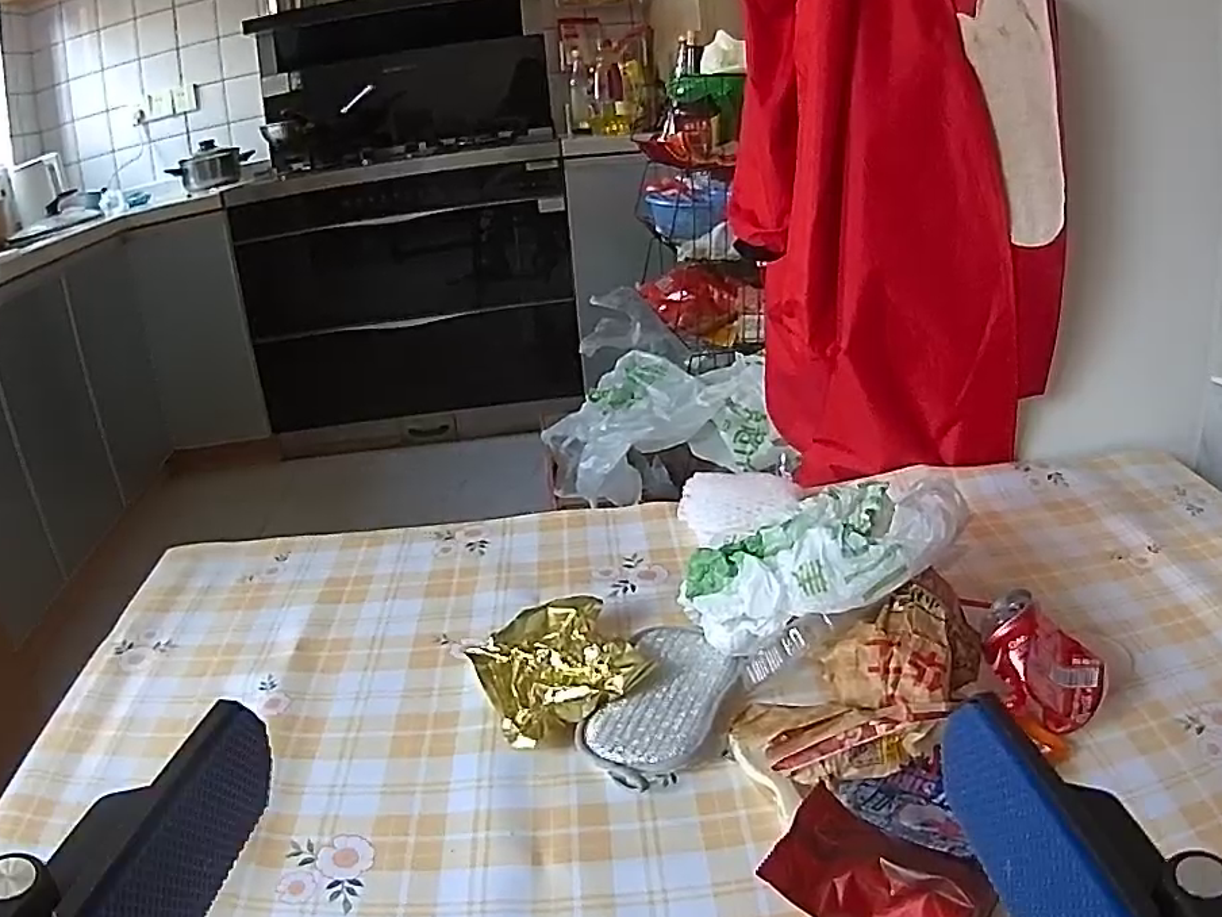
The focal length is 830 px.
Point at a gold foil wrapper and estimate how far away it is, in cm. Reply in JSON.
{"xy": [552, 668], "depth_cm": 60.2}
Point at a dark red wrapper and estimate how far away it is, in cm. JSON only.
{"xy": [883, 885], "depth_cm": 37.8}
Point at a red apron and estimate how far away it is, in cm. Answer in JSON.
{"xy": [890, 215], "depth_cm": 74.2}
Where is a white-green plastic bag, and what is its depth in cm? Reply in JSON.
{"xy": [809, 560], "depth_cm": 51.3}
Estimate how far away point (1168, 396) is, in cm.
85.6
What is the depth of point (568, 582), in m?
0.750
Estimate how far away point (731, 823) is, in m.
0.480
